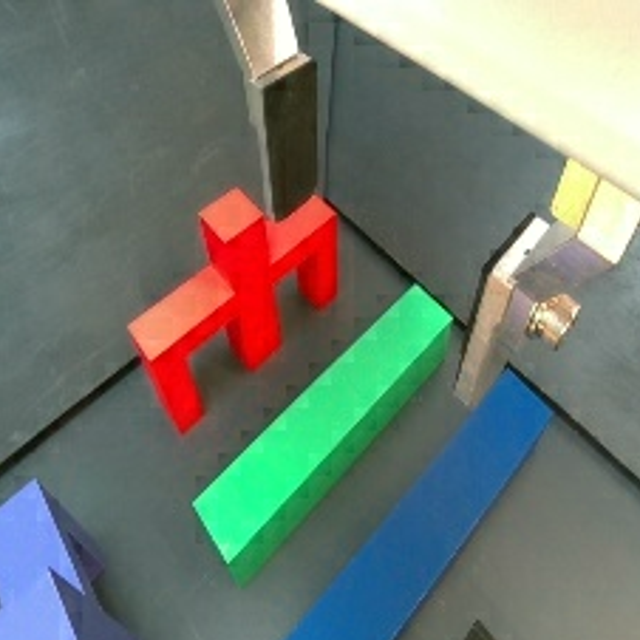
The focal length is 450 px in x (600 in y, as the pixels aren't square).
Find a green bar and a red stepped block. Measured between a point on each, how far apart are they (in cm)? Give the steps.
Green bar: pixel (278, 480), depth ~ 26.5 cm
Red stepped block: pixel (250, 253), depth ~ 28.8 cm
Difference across the image ~ 10.8 cm
Depth difference = 28.8 - 26.5 = 2.3 cm
Total distance = sqrt(difference across the image**2 + depth difference**2) = sqrt(10.8**2 + 2.3**2) = 11.0 cm
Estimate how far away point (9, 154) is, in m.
0.297
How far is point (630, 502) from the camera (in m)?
0.300
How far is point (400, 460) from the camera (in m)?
0.313
